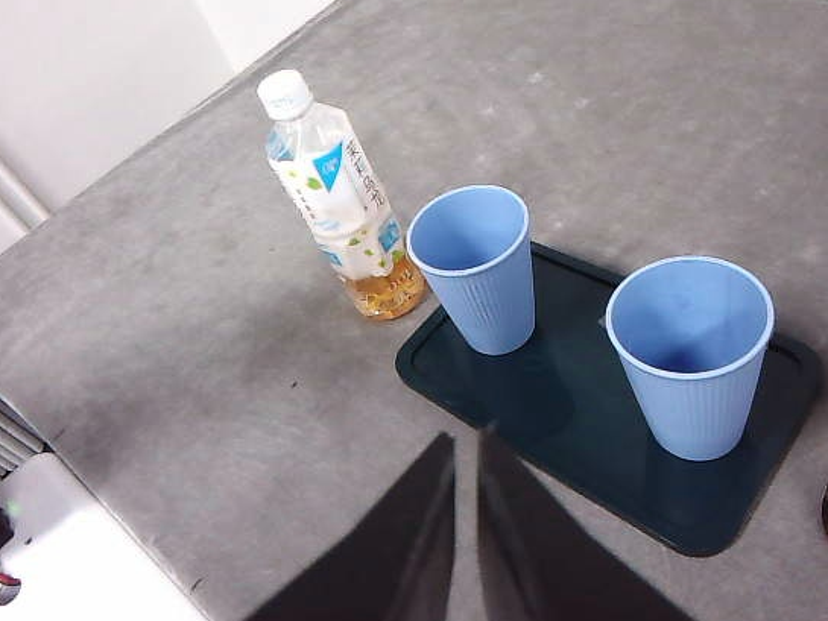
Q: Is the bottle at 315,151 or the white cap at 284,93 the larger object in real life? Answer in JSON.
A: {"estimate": "bottle"}
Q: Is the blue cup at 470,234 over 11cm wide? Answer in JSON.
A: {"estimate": false}
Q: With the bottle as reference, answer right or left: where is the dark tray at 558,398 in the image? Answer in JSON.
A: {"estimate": "right"}
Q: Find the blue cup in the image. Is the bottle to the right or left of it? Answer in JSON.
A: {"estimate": "left"}
